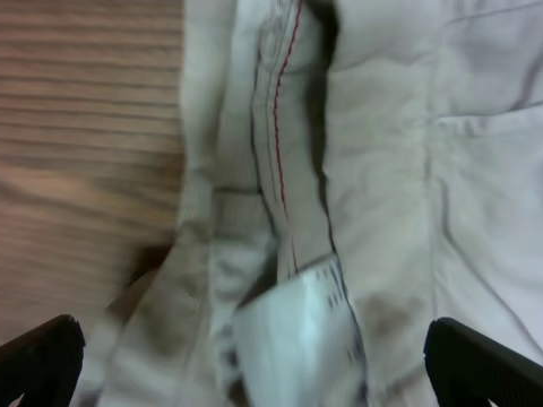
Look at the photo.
how should the end effector move to reach the cloth at <401, 136>, relative to itself
Don't use digits.
Right six centimetres, up three centimetres, forward nine centimetres.

